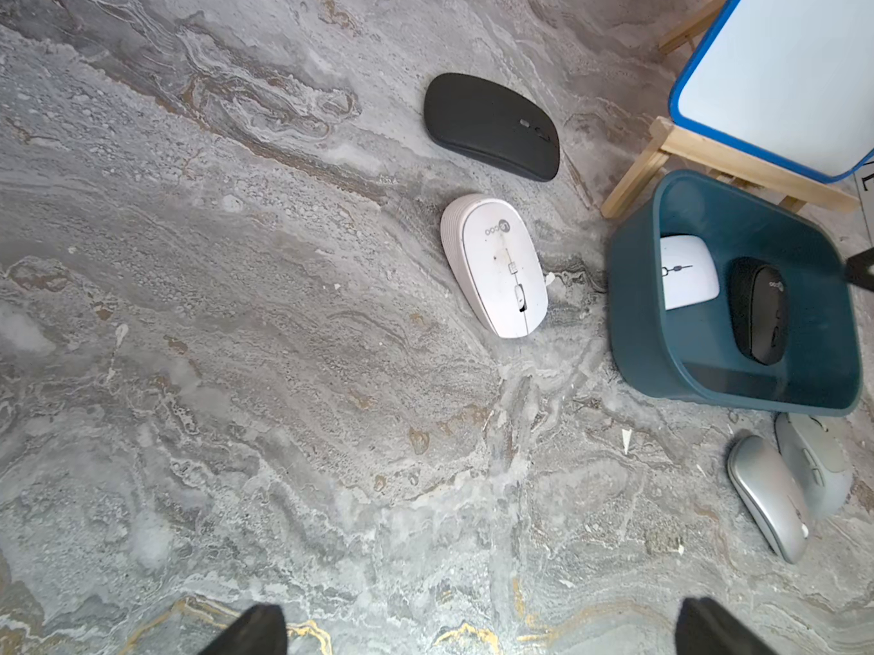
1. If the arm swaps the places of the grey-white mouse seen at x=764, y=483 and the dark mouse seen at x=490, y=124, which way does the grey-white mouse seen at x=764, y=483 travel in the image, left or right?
left
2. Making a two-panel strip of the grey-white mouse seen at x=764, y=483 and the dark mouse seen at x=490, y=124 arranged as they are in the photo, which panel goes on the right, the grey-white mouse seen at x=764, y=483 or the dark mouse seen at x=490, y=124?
the grey-white mouse
